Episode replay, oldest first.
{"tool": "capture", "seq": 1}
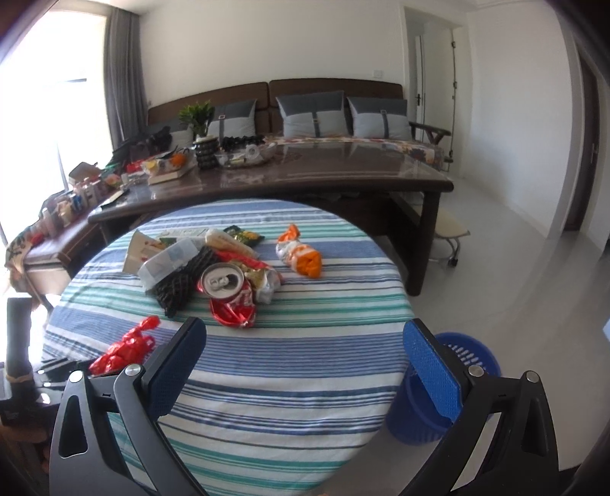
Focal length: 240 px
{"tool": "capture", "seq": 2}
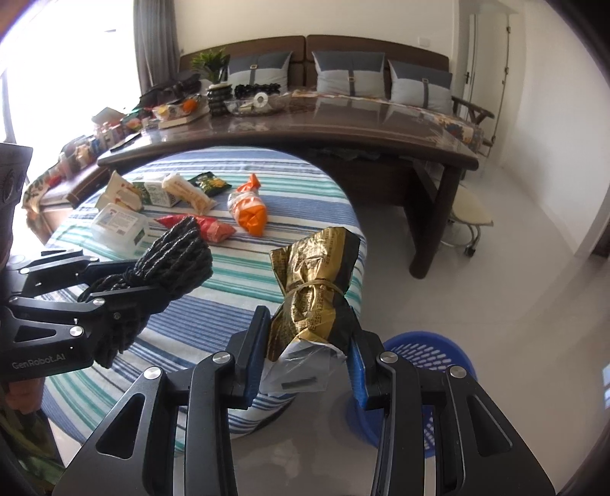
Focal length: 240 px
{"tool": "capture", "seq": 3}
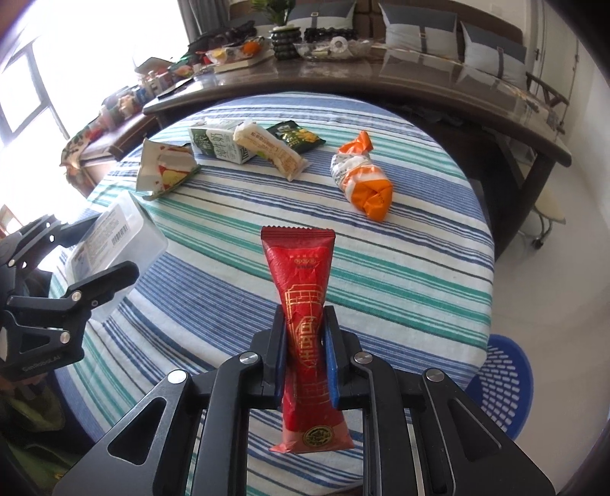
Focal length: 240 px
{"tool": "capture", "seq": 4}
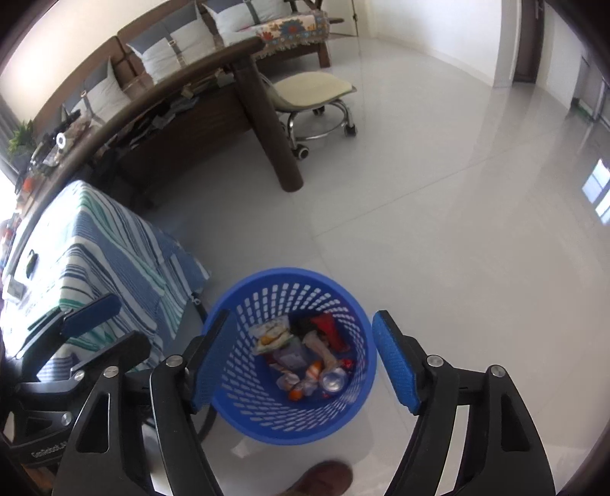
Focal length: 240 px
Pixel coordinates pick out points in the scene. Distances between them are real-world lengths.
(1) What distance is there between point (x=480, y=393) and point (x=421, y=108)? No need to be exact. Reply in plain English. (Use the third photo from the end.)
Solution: A straight line from point (x=480, y=393) to point (x=421, y=108) would be 201 cm long.
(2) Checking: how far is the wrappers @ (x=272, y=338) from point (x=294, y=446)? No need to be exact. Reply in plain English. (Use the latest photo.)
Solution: In the real scene, the wrappers @ (x=272, y=338) and point (x=294, y=446) are separated by 29 cm, point to point.
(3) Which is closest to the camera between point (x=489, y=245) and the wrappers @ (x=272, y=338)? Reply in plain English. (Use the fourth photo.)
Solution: In the comparison between point (x=489, y=245) and the wrappers @ (x=272, y=338), the closer to the camera is the wrappers @ (x=272, y=338).
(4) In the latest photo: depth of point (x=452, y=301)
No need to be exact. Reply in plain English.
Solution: The estimated depth of point (x=452, y=301) from the camera is 49 cm.
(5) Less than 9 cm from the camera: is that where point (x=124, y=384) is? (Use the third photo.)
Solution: no
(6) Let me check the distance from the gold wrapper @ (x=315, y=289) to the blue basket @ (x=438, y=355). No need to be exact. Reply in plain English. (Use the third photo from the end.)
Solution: A string stretched from the gold wrapper @ (x=315, y=289) to the blue basket @ (x=438, y=355) would measure 46 cm.
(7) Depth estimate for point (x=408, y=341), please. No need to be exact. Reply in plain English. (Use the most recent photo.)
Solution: Point (x=408, y=341) lies at roughly 8 cm from the camera.
